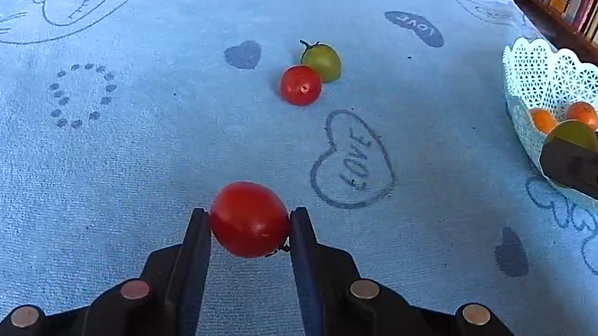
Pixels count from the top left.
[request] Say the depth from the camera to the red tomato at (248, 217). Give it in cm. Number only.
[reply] 11.5
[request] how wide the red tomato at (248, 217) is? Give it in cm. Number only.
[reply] 2.4
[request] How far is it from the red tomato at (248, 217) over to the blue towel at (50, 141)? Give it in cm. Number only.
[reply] 15.3
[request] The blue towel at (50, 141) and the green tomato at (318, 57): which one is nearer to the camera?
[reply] blue towel
